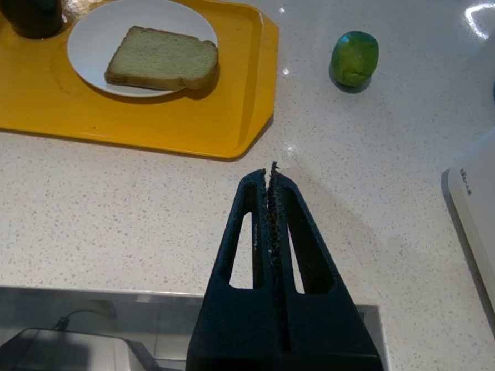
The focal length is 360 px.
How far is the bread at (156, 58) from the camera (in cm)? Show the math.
True size: about 13.6 cm
Edge pixels: (114, 54), (216, 65)
Apparent size = sqrt((216 - 114)^2 + (65 - 54)^2) = 103 px
Depth = focal length * true size / apparent size = 360 * 13.6 / 103 = 47.5 cm
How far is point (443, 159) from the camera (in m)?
0.471
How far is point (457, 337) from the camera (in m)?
0.362
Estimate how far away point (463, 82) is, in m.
0.546
